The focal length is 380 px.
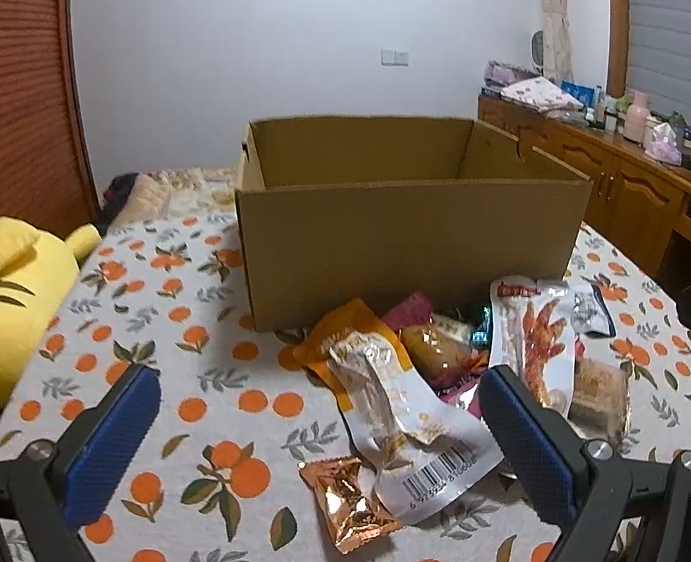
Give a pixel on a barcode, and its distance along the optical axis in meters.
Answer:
[439, 474], 0.181 meters

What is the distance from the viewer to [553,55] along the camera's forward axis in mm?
1620

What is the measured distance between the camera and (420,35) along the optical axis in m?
1.851

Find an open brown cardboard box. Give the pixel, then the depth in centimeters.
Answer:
(411, 242), 27.7 centimeters

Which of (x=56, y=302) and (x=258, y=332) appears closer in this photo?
(x=258, y=332)

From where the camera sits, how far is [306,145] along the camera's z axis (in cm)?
44.2

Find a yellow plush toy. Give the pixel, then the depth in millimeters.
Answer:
(7, 304), 368 millimeters

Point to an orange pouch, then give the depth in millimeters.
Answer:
(342,335), 269 millimeters

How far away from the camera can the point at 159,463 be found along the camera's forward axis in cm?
19.5

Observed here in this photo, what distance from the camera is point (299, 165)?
1.487 ft

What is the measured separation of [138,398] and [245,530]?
12.8 cm

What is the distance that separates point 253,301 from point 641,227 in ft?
4.916

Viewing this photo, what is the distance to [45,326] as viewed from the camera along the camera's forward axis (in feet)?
1.350

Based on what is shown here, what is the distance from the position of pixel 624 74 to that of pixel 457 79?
105.0cm

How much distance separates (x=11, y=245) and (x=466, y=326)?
0.650 meters

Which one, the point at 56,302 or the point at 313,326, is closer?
the point at 313,326

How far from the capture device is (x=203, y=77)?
1.743 meters

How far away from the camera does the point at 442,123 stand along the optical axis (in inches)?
18.18

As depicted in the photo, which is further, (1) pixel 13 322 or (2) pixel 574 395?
(1) pixel 13 322

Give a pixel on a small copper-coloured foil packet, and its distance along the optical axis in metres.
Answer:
(352, 503), 0.171 metres

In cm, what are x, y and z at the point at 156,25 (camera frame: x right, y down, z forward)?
(-98.3, -134.3, 150.0)

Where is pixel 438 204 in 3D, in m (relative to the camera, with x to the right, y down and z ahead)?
(0.066, -0.054, 0.261)
